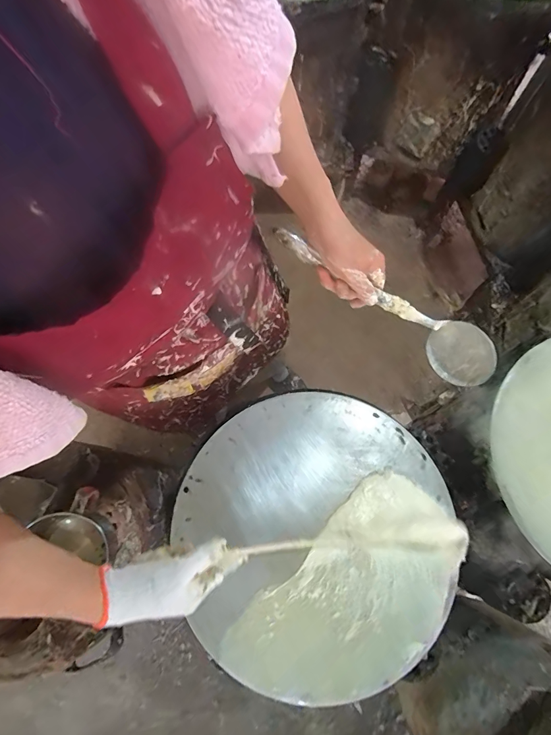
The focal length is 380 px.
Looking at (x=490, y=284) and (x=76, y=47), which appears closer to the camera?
(x=76, y=47)

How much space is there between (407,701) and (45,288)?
3.656ft

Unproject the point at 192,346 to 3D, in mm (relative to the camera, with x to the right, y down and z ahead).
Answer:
(-104, -27, 472)

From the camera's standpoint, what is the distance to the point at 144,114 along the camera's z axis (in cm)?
19.3

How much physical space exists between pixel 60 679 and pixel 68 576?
1215 mm

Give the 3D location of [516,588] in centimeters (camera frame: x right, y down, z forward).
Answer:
(45.4, 41.6, 71.3)

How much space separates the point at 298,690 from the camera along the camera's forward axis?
0.476m

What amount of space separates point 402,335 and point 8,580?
130.8 cm

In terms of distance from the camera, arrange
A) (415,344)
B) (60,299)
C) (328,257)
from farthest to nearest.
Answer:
(415,344)
(328,257)
(60,299)

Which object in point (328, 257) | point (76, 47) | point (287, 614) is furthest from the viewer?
point (287, 614)

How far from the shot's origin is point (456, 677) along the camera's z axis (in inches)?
28.20

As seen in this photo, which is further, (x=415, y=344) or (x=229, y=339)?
(x=415, y=344)

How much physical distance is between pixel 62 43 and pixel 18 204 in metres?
0.069

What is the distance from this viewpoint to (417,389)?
1.405 metres

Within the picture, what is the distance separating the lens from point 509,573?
724mm

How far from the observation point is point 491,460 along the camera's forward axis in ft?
1.777

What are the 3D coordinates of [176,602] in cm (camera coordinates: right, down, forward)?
(-11.0, 26.2, 42.2)

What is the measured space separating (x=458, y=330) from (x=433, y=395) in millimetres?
926

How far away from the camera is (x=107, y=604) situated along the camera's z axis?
1.277 ft

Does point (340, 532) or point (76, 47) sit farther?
point (340, 532)

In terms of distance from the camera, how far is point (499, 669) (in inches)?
26.50

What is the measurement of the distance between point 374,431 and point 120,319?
0.426 m

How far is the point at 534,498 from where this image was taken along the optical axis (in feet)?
1.756
